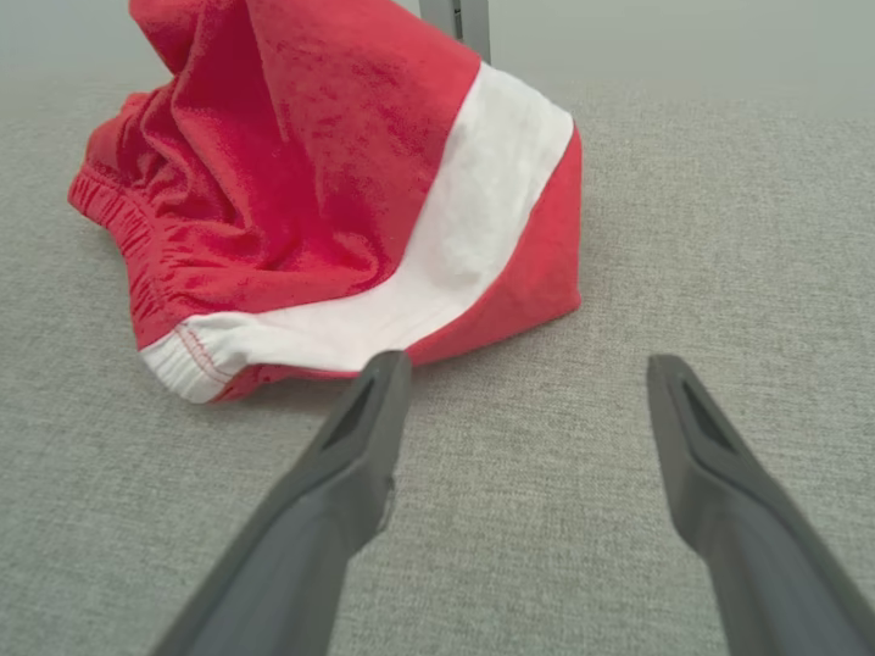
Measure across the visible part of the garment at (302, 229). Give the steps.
Real size ≈ 12.8 cm
Edges: (212, 399), (415, 17)
Size in the image = √((415 - 212)² + (399 - 17)²) = 433 px
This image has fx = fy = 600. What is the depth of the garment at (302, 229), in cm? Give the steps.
Depth = focal length × real size / size in the image = 600 × 12.8 / 433 = 17.7 cm
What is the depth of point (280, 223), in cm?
19.7
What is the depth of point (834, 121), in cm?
32.9
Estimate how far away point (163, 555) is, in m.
0.157
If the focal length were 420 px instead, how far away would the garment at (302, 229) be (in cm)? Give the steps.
Depth = focal length × real size / size in the image = 420 × 12.8 / 433 = 12.4 cm
